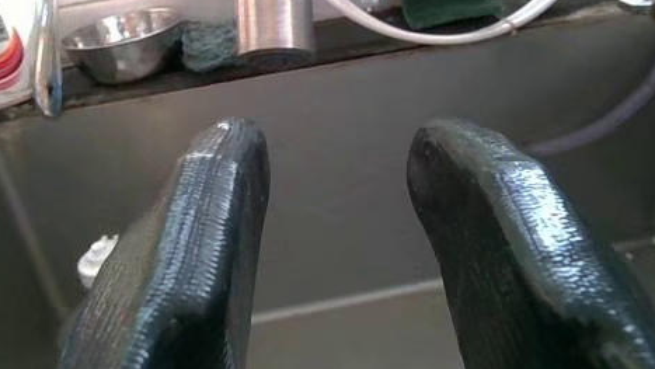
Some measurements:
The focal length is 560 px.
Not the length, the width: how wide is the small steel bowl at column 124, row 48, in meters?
It's about 0.076 m across.
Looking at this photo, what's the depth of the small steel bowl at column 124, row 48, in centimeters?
Roughly 37.9 cm from the viewpoint.
